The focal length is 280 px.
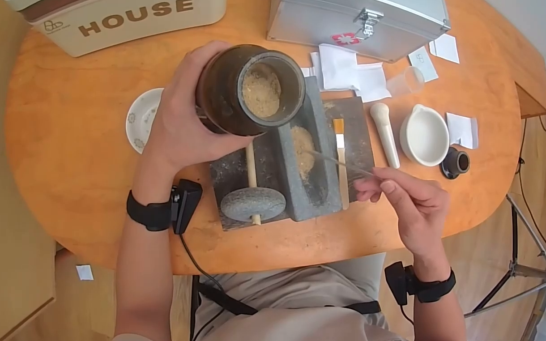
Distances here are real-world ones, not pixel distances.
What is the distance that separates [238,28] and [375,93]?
0.244m

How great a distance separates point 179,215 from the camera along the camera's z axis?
0.334m

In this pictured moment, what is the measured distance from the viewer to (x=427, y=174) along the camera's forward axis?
432 millimetres

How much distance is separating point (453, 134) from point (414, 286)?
0.305 m

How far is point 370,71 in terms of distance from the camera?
1.369ft

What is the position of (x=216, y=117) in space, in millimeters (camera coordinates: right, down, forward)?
(-50, -47, 237)

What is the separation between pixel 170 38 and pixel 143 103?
11.6cm

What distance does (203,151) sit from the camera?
0.269m

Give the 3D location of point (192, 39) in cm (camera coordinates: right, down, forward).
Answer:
(-12.8, -20.0, 37.8)

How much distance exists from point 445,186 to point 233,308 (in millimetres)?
436

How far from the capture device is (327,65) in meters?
0.394

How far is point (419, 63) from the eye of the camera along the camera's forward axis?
441 millimetres

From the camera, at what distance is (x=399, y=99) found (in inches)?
17.29

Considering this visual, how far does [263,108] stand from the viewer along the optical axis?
8.47 inches

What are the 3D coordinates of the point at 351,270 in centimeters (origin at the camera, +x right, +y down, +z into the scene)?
(16.1, 21.0, 53.4)

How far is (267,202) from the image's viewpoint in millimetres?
290

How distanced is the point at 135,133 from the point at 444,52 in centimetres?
59.7
